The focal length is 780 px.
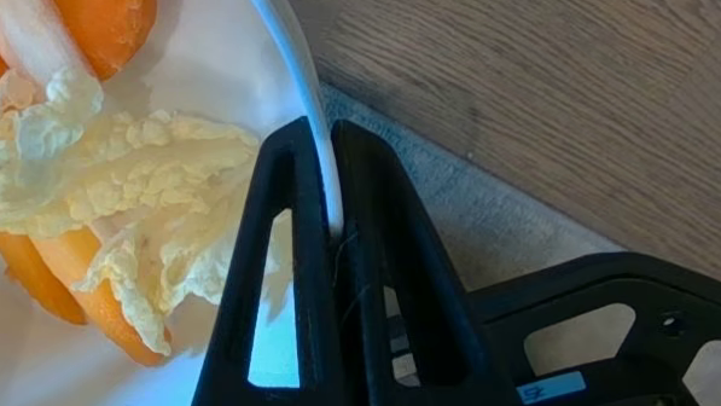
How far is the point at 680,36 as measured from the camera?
0.71 m

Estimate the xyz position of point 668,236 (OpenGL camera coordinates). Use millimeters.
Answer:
(298, -32, -804)

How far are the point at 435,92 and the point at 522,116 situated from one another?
3.33 inches

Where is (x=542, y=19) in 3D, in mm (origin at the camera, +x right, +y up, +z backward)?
(158, 162, -703)

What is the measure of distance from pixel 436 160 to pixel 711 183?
26.1 cm

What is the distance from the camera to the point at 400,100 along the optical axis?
731mm

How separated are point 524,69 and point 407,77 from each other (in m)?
0.10

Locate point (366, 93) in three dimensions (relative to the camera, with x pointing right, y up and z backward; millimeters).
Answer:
(3, 102, -726)

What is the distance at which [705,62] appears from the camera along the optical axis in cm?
72.6

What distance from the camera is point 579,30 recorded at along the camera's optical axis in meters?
0.71

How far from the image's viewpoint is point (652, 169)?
30.36 inches

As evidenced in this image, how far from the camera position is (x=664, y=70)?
729mm

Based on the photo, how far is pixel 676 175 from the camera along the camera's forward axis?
2.545ft

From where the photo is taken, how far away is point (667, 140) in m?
0.76

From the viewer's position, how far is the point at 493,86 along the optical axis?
28.70 inches
